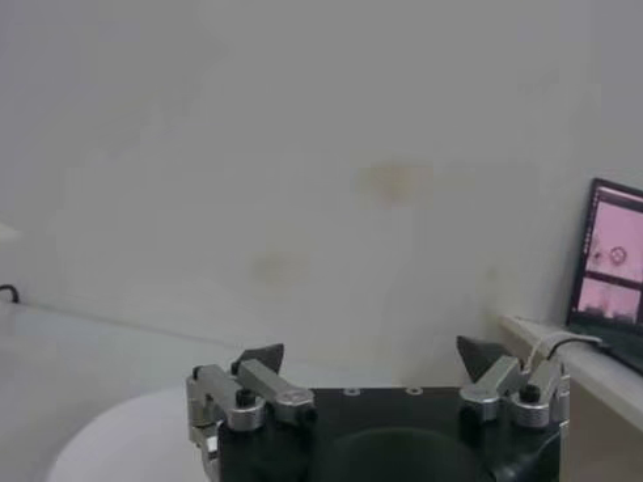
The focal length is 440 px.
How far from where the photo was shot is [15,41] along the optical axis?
64.5 cm

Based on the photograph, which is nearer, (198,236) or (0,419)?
(0,419)

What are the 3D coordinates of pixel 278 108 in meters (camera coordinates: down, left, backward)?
(-0.193, 0.061, -0.639)

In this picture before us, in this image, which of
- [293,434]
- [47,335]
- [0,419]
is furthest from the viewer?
[47,335]

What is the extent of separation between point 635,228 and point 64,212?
0.880m

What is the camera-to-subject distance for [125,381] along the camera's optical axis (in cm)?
51.9

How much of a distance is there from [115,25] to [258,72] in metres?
0.214

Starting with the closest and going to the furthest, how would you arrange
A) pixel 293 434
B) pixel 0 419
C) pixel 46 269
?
pixel 293 434 → pixel 0 419 → pixel 46 269

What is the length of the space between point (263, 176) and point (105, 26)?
30.8 cm

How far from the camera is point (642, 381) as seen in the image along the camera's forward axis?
1.546 ft

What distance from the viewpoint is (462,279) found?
67.7 cm

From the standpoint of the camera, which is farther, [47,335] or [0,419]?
[47,335]

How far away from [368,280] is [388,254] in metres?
0.051

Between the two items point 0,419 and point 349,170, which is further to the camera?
point 349,170

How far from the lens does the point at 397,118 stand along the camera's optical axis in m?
0.644

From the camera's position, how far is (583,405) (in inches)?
17.84

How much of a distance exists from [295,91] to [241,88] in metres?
0.077

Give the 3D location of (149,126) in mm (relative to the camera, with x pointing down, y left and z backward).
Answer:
(-165, 245, -645)

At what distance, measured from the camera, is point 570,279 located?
2.239 ft

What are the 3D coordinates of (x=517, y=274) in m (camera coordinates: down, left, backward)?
(0.054, -0.318, -0.678)

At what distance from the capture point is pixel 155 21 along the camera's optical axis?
2.114ft

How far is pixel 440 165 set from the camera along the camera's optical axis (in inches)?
25.77

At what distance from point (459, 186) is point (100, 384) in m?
0.545
